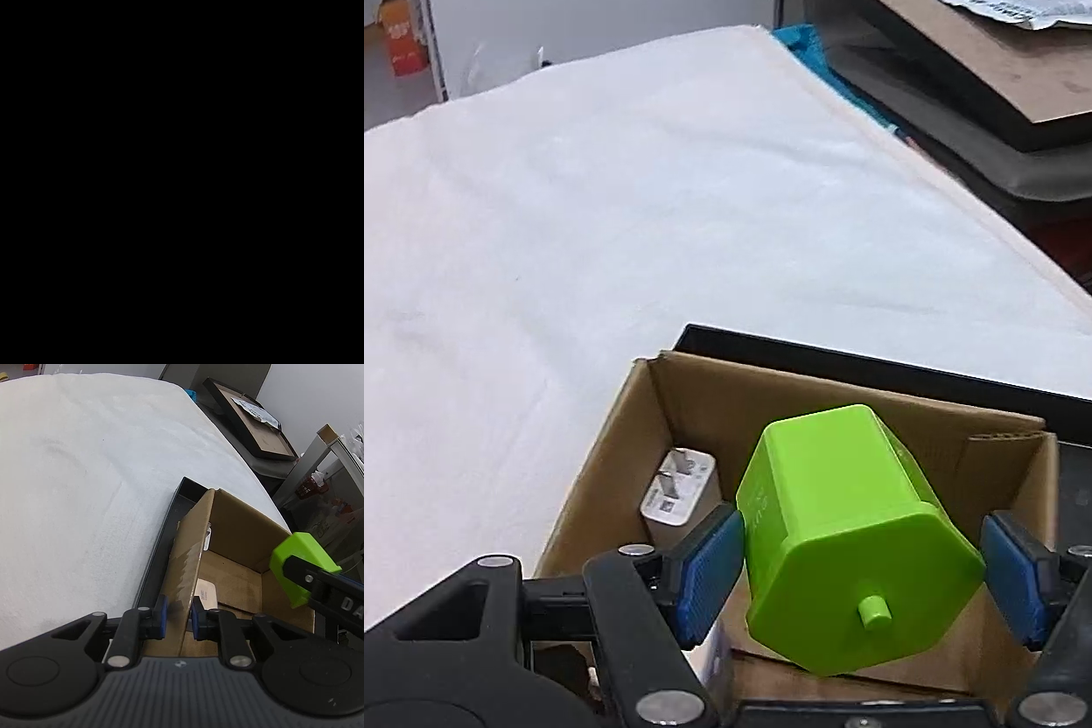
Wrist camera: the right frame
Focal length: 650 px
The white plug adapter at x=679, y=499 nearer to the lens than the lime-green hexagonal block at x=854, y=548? No.
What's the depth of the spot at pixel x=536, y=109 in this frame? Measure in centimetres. 57.1 cm.
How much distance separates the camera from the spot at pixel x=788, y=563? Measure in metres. 0.111 m.
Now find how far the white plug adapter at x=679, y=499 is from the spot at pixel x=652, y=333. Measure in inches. 5.7 in.
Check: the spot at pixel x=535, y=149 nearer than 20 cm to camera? No.
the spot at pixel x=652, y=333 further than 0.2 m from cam Yes.
